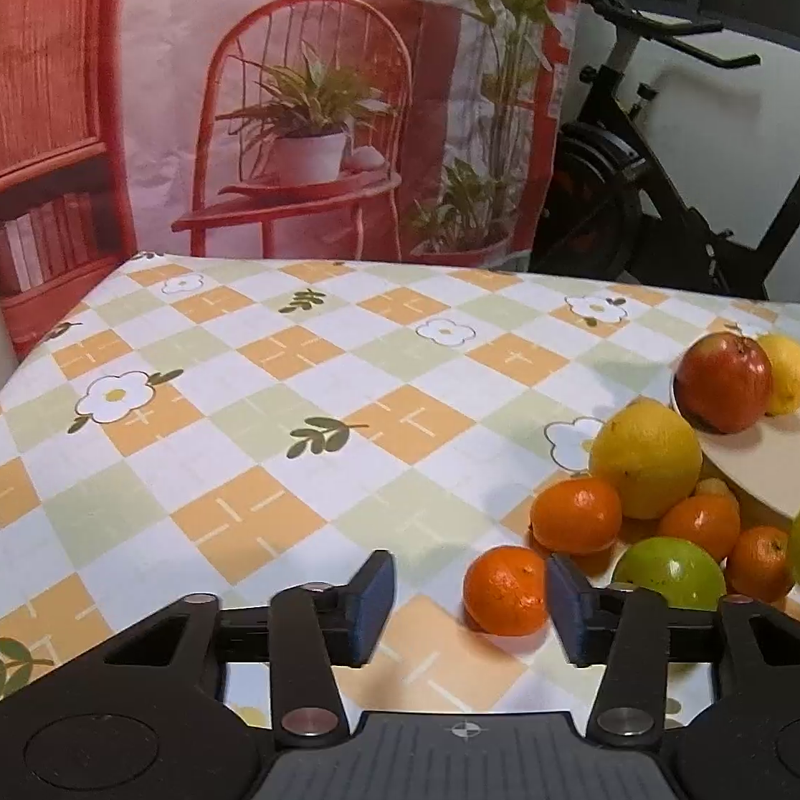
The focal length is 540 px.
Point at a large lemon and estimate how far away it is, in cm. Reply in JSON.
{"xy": [647, 452], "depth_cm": 23.2}
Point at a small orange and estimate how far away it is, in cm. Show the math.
Pixel: (575, 517)
Endpoints: (530, 516), (621, 516)
Size in the image = 621 - 530 = 91 px
Actual size ≈ 4.1 cm
Depth = focal length · actual size / size in the image = 540 · 4.1 / 91 = 24.3 cm
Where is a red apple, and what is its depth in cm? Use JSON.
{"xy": [722, 384], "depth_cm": 29.5}
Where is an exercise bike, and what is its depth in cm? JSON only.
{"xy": [595, 232], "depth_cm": 133.8}
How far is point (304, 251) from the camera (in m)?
0.857
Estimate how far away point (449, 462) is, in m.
0.280
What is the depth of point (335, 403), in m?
0.305
